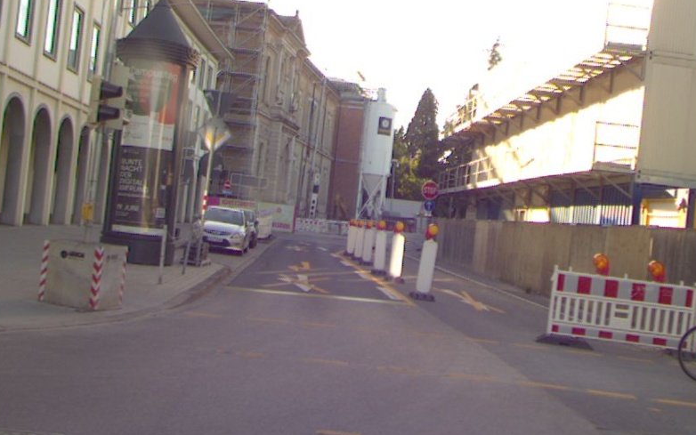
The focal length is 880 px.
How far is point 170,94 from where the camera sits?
18.0m

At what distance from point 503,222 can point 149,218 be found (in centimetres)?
1518

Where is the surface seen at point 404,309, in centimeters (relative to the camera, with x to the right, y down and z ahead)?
(99, 154, 1534)

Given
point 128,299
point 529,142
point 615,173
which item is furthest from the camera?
point 529,142

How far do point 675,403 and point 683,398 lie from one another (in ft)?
1.77

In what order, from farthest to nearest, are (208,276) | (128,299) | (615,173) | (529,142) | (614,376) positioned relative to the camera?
1. (529,142)
2. (615,173)
3. (208,276)
4. (128,299)
5. (614,376)

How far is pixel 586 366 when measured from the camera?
421 inches

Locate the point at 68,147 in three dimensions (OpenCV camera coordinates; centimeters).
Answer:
(-999, -244, 3167)

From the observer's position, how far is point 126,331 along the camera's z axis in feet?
31.5

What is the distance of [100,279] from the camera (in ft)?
35.7

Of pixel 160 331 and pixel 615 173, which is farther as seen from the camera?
pixel 615 173

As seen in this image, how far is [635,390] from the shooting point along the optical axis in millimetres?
9265

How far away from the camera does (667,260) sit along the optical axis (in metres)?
16.6

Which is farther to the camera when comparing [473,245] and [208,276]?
[473,245]

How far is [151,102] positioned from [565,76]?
515 inches

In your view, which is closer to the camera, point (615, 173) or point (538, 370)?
point (538, 370)

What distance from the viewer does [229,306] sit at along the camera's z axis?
13.3 meters

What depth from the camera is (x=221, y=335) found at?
32.7 feet

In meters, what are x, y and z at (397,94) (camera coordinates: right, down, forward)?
(4.46, -10.55, 78.16)

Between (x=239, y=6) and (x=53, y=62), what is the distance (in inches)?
1976

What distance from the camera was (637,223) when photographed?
21.1 meters

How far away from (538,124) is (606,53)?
29.9 feet

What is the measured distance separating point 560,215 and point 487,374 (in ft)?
61.9
